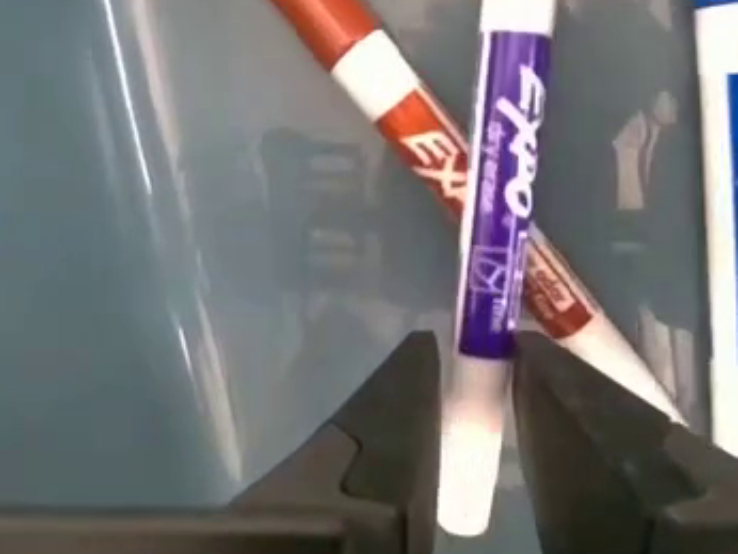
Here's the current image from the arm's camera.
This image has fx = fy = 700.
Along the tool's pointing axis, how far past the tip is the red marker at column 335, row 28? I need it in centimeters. 2.0
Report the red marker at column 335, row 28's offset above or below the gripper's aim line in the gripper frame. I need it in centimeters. 5.0 up
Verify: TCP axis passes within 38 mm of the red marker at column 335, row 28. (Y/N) N
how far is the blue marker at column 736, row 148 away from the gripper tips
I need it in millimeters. 55
